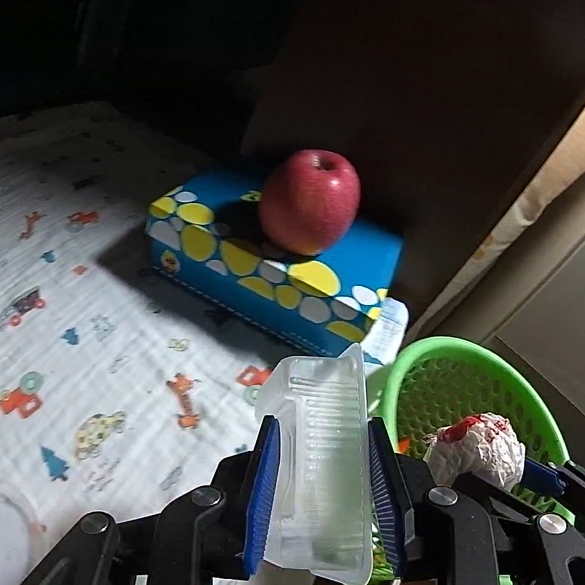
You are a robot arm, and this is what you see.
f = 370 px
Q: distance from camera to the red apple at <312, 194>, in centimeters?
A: 26.4 centimeters
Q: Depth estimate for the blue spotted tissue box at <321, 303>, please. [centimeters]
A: 29.8 centimeters
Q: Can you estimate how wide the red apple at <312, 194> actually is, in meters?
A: 0.078 meters
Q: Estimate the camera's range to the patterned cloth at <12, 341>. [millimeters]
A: 241 millimeters
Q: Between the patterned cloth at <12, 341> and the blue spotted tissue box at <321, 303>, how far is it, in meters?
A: 0.274 meters
